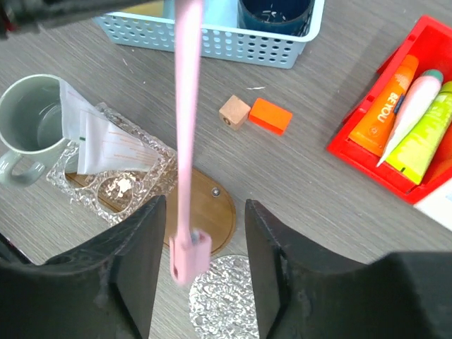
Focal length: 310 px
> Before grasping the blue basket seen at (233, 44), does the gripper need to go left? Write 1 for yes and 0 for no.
0
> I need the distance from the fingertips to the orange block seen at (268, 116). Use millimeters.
269 millimetres.
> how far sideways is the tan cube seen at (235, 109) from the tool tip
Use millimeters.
36 millimetres right.
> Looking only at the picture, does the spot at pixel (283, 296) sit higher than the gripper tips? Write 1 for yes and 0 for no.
0.
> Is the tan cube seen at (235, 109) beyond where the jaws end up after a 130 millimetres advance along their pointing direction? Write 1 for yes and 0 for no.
1
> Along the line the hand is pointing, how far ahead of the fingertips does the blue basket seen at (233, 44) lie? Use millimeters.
289 millimetres.
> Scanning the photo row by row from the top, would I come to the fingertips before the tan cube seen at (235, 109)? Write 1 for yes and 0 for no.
0.
